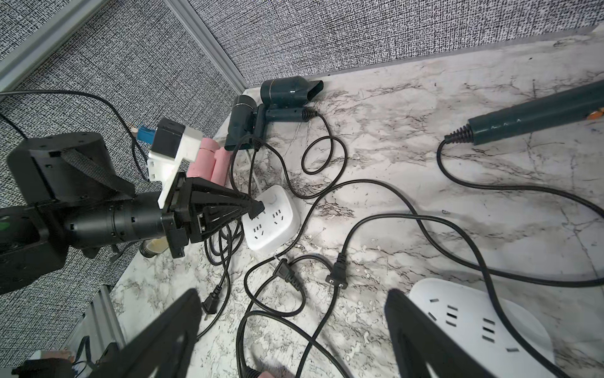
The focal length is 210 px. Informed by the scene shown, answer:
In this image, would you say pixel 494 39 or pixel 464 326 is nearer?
pixel 464 326

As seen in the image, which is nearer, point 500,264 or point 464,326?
point 464,326

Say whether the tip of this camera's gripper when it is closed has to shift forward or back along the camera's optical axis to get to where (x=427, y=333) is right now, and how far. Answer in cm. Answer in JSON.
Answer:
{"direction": "back", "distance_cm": 2.2}

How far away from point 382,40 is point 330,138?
24.0 cm

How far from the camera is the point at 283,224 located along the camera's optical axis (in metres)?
0.349

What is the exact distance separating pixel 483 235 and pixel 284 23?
590 mm

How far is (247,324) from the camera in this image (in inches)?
12.85

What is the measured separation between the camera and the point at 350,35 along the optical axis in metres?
0.485

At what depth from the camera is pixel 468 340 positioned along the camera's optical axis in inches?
7.19

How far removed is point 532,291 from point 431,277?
80 millimetres

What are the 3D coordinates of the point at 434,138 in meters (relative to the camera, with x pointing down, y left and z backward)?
(-0.064, -0.215, -0.323)

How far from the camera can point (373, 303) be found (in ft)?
0.844

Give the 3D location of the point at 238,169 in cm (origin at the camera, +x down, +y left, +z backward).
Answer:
(-3.2, 14.3, -54.6)

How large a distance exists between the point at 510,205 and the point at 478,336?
0.143 m

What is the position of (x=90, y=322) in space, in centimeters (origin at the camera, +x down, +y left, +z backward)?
(33.4, 52.5, -54.3)

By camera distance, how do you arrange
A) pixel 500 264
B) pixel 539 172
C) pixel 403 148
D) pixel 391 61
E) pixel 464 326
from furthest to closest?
pixel 391 61 → pixel 403 148 → pixel 539 172 → pixel 500 264 → pixel 464 326

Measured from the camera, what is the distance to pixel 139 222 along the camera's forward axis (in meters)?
0.241

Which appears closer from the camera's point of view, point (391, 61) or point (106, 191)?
point (106, 191)

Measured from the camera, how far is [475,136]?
0.889ft

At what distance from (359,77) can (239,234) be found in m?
0.417

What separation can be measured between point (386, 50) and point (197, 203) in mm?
487

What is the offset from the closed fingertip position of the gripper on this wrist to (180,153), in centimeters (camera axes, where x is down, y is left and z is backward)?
(-8.0, 12.0, -12.7)

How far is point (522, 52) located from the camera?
12.56 inches

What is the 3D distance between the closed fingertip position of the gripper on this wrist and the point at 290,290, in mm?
245

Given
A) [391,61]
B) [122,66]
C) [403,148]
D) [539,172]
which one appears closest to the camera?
[539,172]

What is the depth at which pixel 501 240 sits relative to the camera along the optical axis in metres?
0.227

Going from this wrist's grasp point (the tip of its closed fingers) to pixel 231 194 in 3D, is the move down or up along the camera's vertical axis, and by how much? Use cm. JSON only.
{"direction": "up", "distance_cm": 3.7}
